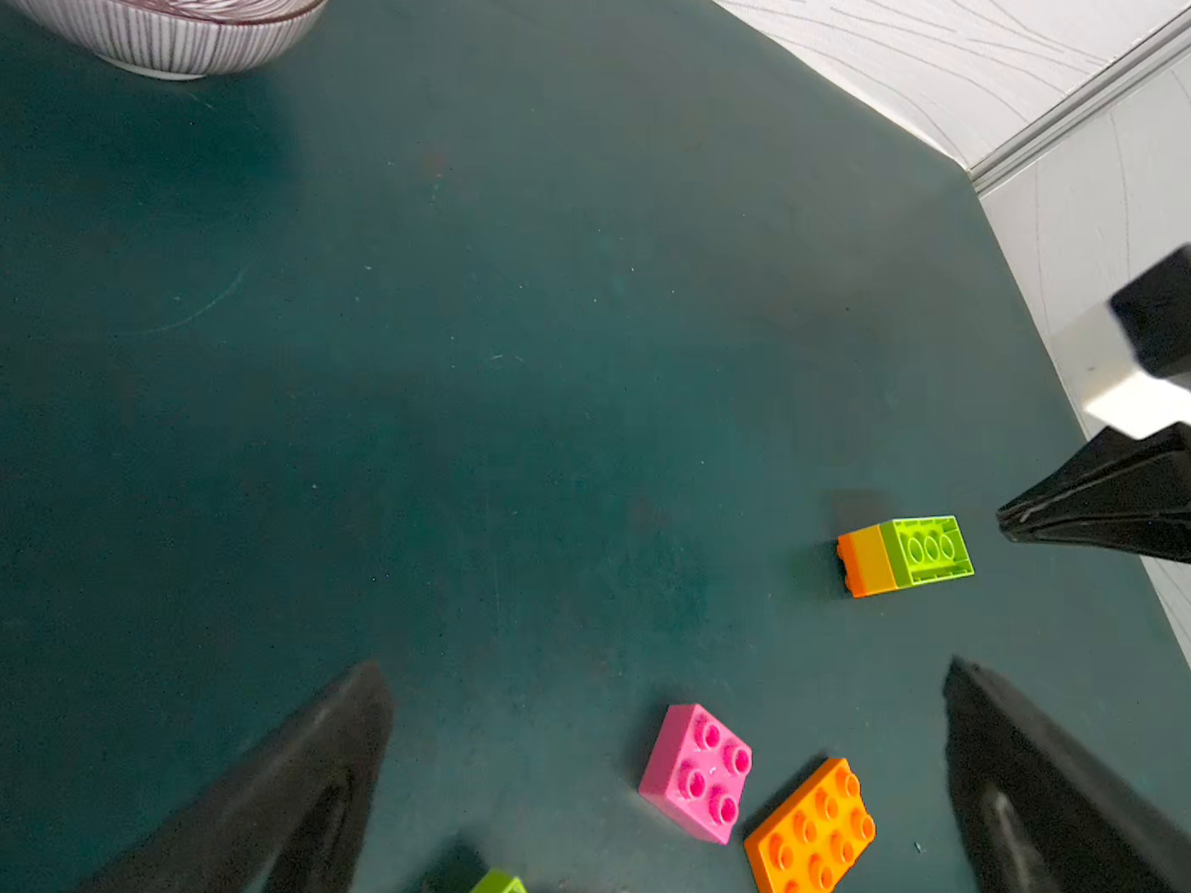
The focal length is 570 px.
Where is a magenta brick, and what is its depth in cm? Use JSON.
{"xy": [695, 778], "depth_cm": 20.6}
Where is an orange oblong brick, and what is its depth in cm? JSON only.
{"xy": [803, 848], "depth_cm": 23.0}
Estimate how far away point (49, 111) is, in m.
0.188
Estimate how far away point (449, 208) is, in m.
0.265
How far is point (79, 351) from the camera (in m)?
0.168
